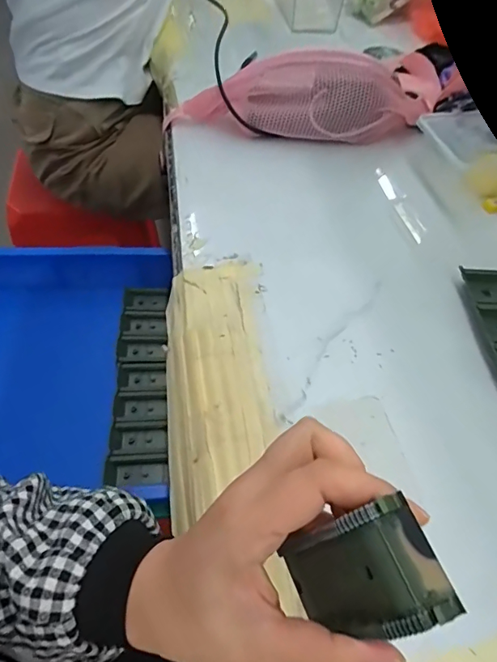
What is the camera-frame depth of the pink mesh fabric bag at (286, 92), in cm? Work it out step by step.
Opposite edges: (178, 106), (431, 111)
Physical size across the line of sight ~ 31.2 cm
Apparent size = sqrt((431 - 178)**2 + (111 - 106)**2) = 253 px
Focal length ~ 450 px
Distance from the camera = focal length * physical size / apparent size = 450 * 31.2 / 253 = 55.5 cm
